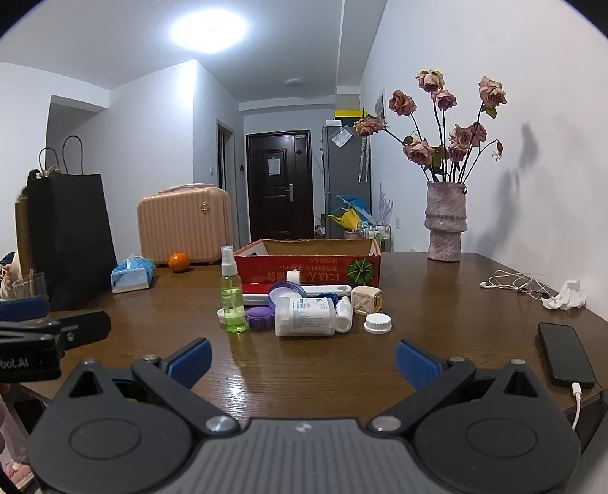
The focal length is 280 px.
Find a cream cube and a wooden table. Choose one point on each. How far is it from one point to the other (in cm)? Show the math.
Cream cube: pixel (366, 300), depth ≈ 45.0 cm
Wooden table: pixel (304, 364), depth ≈ 32.9 cm
Gap in the image plane ≈ 12.1 cm
Depth gap = 45.0 − 32.9 = 12.1 cm
Total distance = √(gap in the image plane² + depth gap²) = √(12.1² + 12.1²) = 17.1 cm
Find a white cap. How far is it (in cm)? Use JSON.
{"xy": [377, 323], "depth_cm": 39.3}
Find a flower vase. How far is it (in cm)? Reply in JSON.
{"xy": [444, 224], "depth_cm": 74.7}
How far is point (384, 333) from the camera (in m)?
0.394
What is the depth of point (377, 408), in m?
0.245
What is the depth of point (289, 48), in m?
2.537
